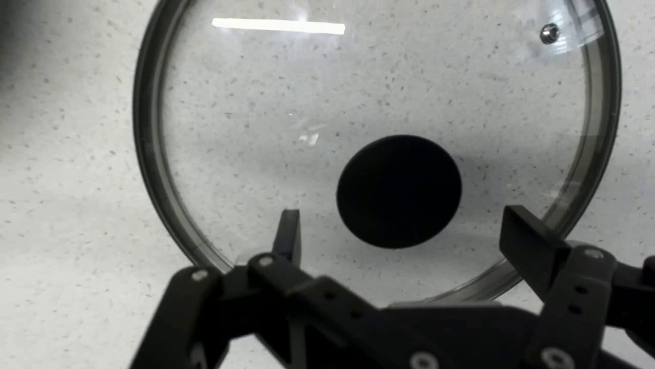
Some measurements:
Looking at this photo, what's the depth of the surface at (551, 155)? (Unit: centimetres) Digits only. 24.3
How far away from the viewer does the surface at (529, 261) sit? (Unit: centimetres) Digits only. 13.9
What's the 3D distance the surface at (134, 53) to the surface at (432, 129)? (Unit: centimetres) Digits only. 17.7
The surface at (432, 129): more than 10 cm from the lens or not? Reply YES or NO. YES
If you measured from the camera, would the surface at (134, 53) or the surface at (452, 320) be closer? surface at (452, 320)
